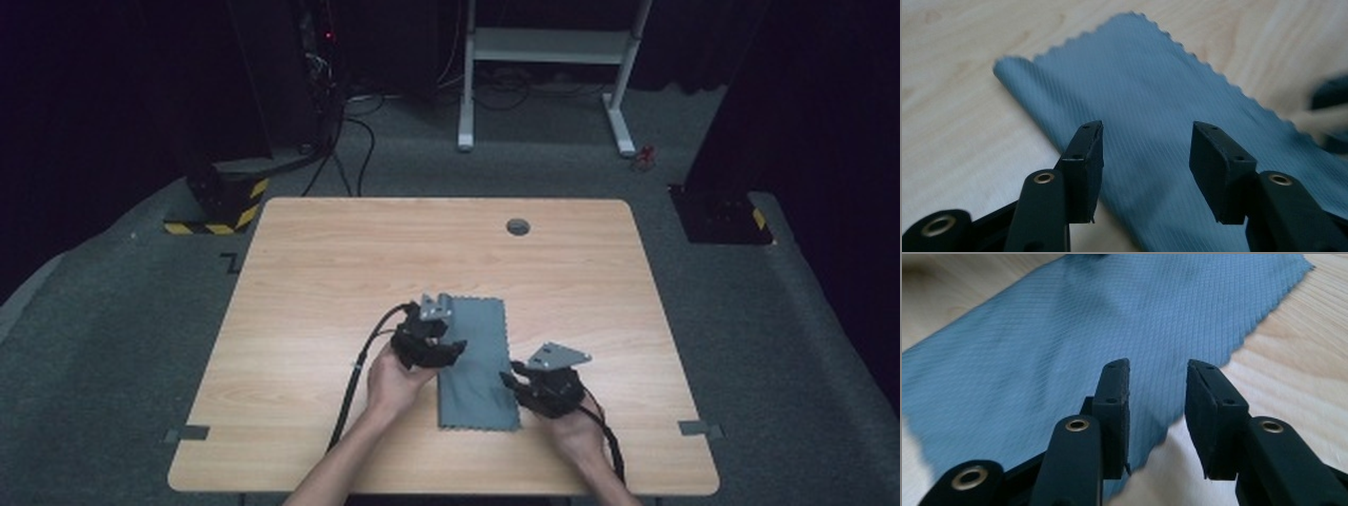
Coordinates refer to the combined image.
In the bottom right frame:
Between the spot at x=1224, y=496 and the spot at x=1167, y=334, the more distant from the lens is the spot at x=1167, y=334.
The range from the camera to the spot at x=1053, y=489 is 5.1 cm.
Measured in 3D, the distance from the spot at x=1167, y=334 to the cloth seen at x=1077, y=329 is 5.0 cm.
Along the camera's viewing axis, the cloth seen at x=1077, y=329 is 15.3 cm out.
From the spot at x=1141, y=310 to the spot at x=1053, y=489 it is 12.9 cm.
